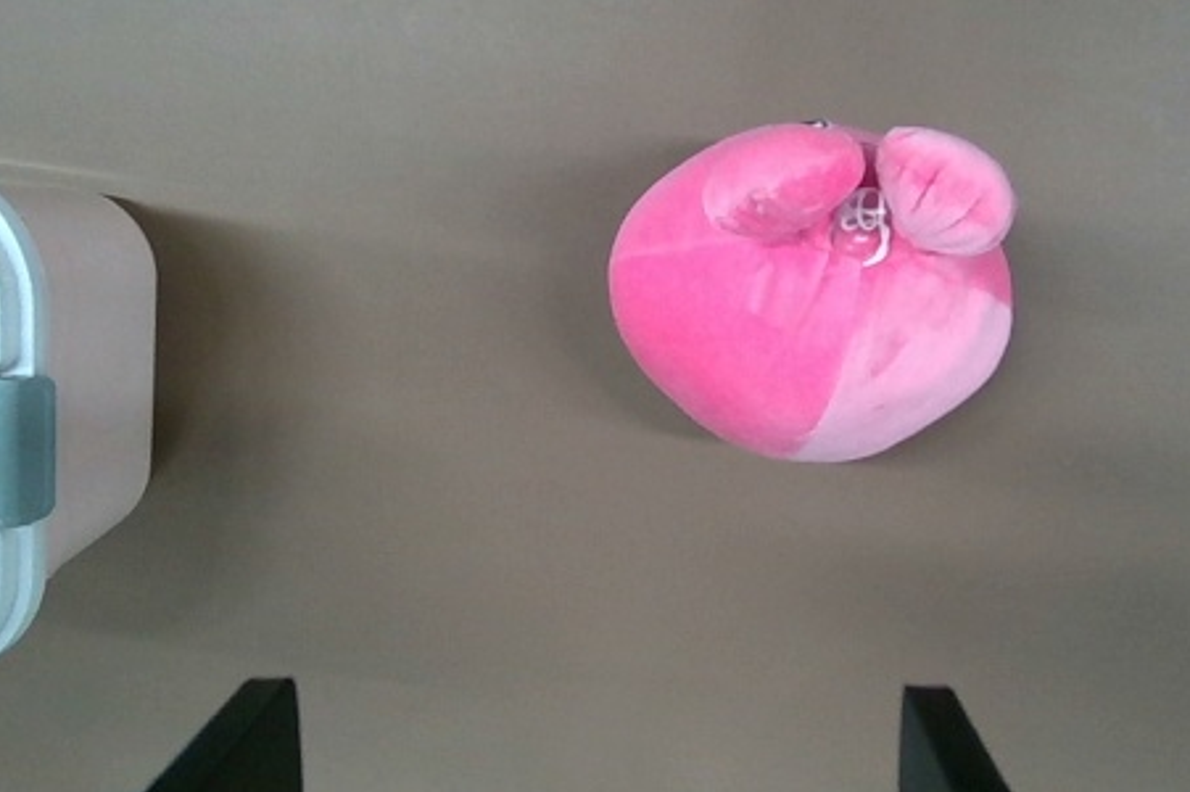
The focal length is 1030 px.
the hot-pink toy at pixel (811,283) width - 18 centimeters
